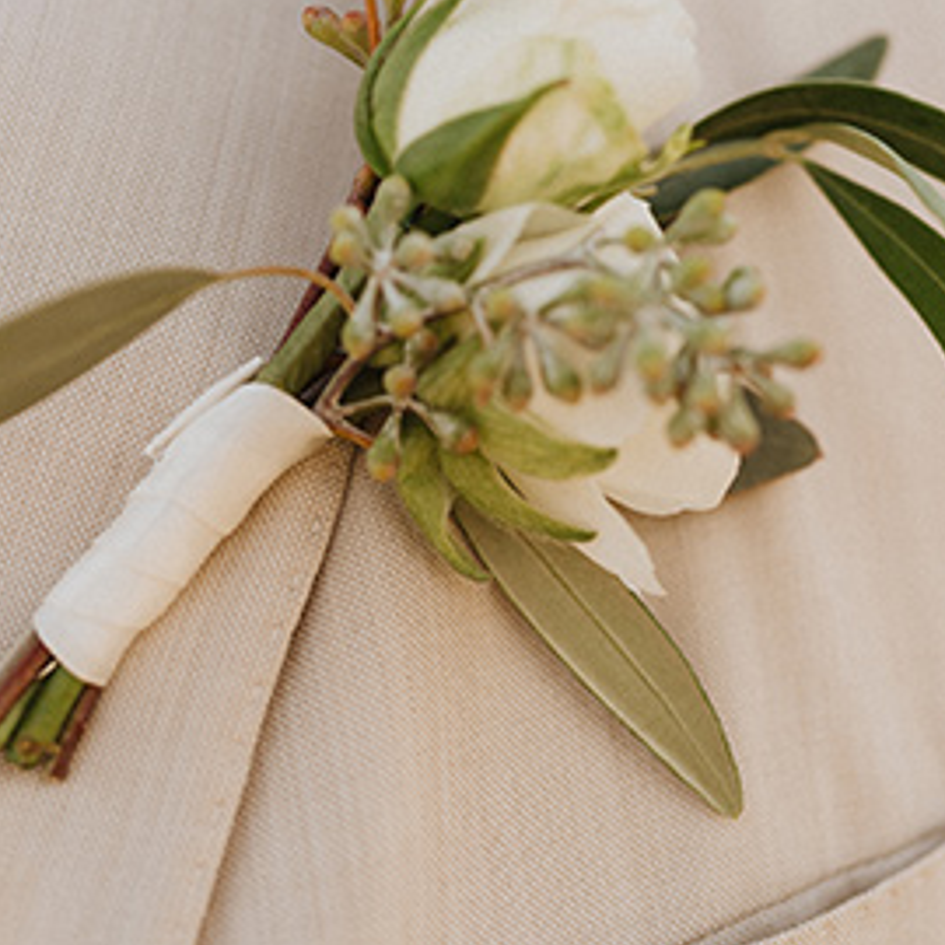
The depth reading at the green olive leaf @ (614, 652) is 303 millimeters.
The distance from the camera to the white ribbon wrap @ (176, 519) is 298 millimeters.
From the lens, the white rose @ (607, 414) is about 259 millimeters away.
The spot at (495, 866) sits 312 millimeters from the camera.
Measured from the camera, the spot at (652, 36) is 271 millimeters away.
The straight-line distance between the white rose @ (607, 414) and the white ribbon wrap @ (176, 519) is 64 millimeters.
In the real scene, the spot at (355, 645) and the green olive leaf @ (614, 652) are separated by 32 millimeters, point to point.
